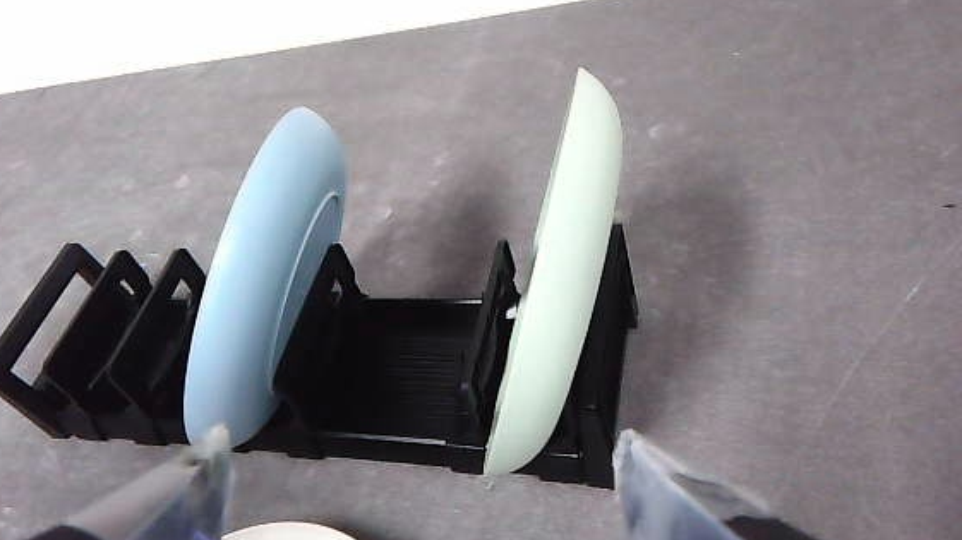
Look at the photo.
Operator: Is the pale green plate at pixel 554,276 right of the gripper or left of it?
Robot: Right.
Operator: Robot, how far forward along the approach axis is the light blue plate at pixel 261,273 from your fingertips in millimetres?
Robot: Roughly 221 millimeters.
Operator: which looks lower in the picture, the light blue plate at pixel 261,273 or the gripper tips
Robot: The gripper tips.
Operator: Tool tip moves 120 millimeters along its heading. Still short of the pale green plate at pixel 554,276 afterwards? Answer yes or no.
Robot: Yes.
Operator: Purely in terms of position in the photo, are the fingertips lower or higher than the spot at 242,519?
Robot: Higher.
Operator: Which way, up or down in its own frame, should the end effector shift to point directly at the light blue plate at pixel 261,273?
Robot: Down.
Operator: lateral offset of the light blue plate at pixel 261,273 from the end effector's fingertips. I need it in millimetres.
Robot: 75 millimeters left.
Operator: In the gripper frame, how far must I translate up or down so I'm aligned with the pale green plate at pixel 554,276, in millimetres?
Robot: 21 millimeters down.
